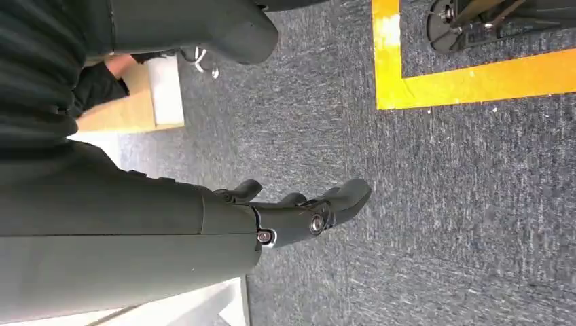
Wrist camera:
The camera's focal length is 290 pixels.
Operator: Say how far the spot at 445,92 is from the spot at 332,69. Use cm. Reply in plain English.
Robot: Straight line: 26.9 cm.
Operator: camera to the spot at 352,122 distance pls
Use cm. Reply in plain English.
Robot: It's about 69.1 cm away.
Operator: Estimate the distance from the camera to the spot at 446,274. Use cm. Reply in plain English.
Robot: Roughly 58.7 cm from the viewpoint.
